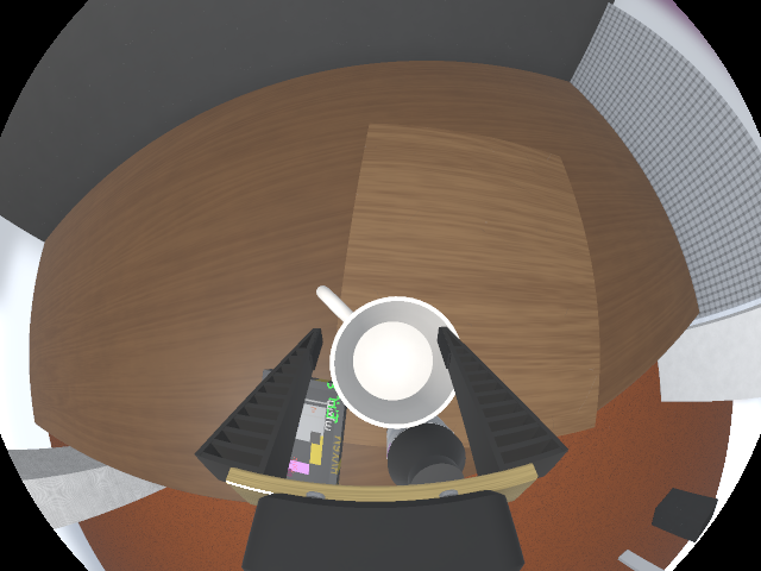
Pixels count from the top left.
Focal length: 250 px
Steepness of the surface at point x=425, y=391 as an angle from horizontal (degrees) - 87 degrees
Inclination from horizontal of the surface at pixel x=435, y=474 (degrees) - 0 degrees
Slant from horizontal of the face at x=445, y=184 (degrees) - 0 degrees
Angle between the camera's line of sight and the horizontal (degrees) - 74 degrees
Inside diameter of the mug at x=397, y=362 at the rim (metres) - 0.078 meters
